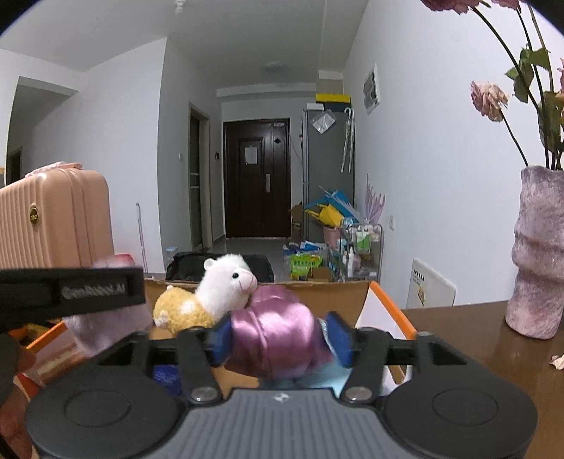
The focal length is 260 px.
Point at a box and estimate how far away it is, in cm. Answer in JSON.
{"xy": [384, 300], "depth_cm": 25.8}
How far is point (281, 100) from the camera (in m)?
3.94
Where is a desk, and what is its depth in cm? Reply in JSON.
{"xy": [494, 339], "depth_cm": 25.8}
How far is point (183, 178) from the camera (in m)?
2.92
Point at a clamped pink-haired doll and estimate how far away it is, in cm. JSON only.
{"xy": [278, 342], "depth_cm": 11.3}
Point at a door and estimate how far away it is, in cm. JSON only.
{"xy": [257, 176], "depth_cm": 439.0}
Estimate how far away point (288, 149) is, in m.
4.25
